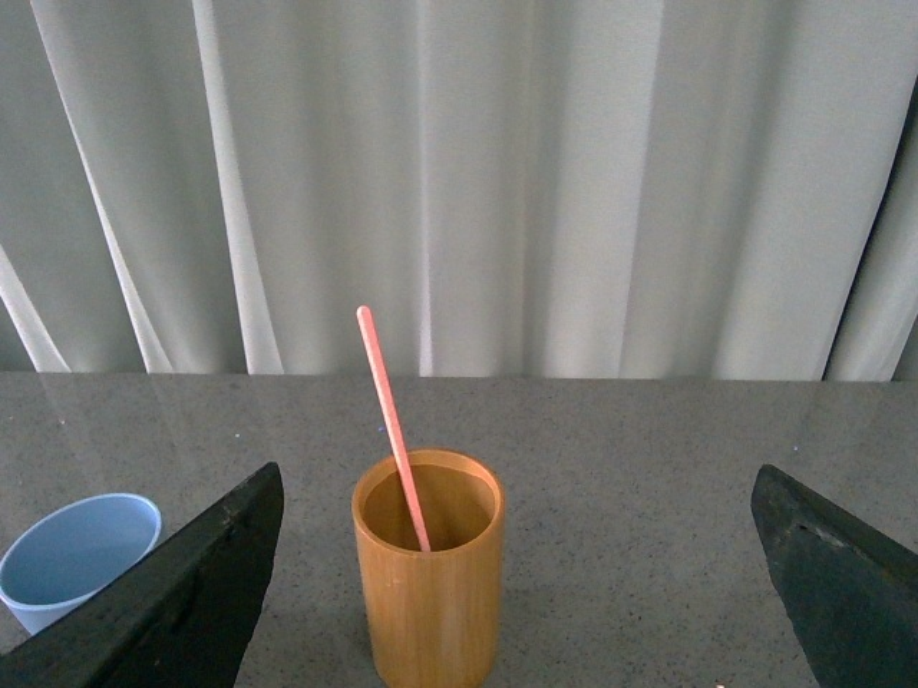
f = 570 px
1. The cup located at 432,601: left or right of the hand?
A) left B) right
A) left
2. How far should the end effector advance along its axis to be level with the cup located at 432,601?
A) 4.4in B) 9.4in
A) 4.4in
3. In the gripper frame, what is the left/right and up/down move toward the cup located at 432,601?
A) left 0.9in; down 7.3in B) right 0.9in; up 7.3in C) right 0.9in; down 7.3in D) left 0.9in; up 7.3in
A) left 0.9in; down 7.3in
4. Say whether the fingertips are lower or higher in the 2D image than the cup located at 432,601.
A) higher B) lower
A) higher
